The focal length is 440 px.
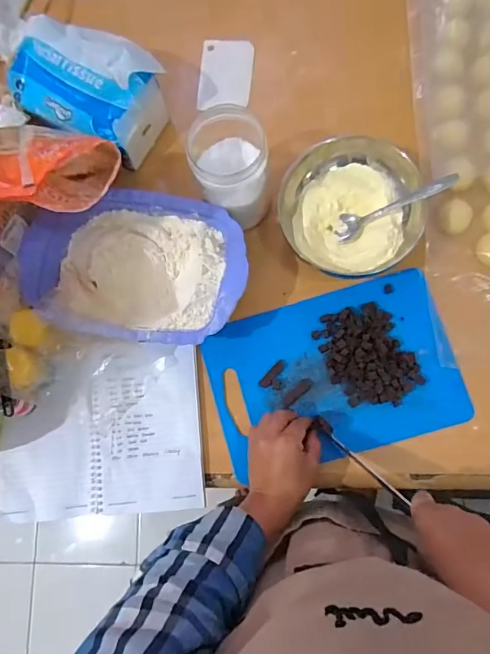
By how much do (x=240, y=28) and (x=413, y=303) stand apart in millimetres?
484

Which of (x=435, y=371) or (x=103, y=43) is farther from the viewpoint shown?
(x=103, y=43)

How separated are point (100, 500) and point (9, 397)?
0.535 ft

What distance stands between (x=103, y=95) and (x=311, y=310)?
0.37m

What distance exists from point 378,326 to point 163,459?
31.1 centimetres

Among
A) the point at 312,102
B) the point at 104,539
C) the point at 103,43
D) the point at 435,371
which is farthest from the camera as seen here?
the point at 104,539

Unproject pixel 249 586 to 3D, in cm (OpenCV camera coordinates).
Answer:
(0.4, 23.1, 37.4)

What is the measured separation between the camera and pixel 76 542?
1.32 meters

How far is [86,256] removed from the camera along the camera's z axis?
57.2cm

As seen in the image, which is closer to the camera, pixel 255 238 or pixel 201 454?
pixel 201 454

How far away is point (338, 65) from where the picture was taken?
651 millimetres

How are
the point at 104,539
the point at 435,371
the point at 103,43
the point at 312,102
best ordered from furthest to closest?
the point at 104,539 > the point at 312,102 > the point at 103,43 > the point at 435,371

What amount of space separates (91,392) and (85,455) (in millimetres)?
80

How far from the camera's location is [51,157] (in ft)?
1.36

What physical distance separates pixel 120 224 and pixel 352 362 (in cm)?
33.8

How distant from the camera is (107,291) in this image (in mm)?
544

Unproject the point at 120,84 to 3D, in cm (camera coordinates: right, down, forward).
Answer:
(-15.1, -29.1, 56.8)

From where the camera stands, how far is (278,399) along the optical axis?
1.783 feet

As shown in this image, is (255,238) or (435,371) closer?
(435,371)

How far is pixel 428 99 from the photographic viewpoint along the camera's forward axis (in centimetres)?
60.9

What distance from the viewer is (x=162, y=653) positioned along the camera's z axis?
0.28m

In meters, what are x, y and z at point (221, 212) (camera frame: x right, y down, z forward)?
(-0.028, -0.134, 0.542)

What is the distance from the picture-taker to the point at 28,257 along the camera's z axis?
21.38 inches
